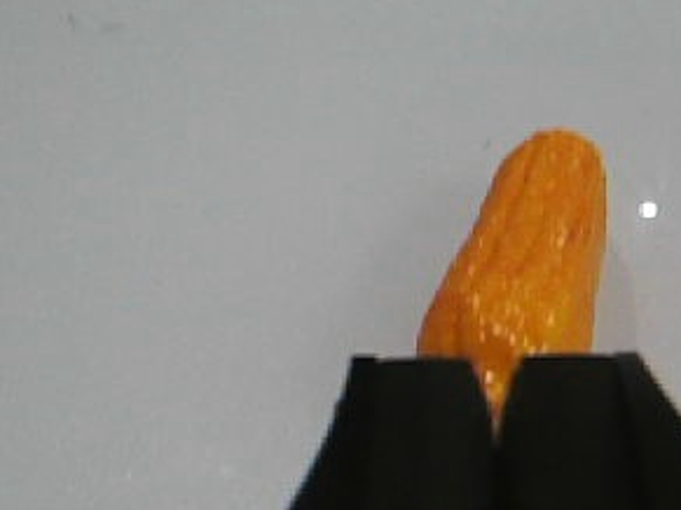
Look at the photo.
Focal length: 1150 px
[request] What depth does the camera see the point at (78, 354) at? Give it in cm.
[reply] 37.1 cm
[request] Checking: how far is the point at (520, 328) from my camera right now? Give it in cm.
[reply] 30.3 cm
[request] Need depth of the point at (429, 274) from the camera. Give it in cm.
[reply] 38.9 cm
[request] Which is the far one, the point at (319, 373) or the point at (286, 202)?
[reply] the point at (286, 202)
